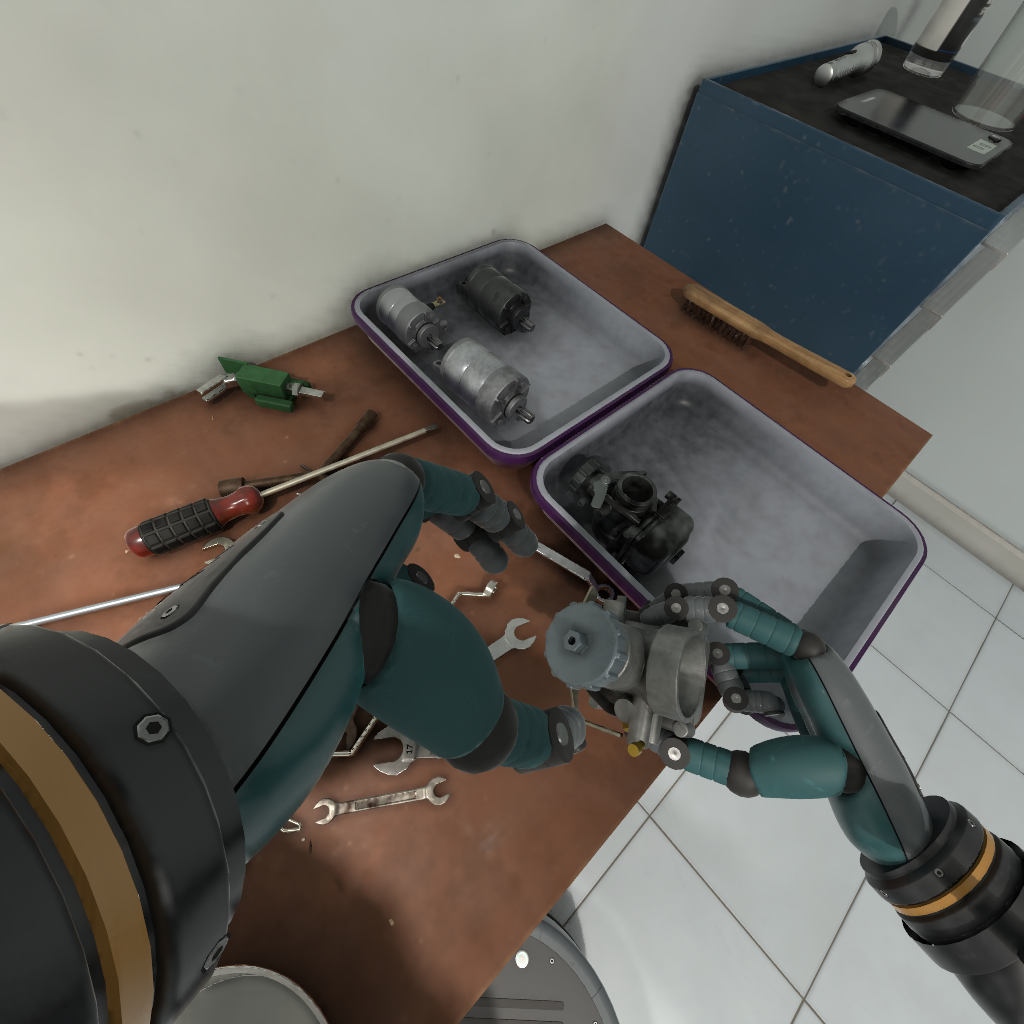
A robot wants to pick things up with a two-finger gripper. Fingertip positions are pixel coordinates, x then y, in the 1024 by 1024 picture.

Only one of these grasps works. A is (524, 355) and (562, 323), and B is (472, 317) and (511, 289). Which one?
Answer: B

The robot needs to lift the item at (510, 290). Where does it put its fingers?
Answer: [[483, 319], [537, 310]]

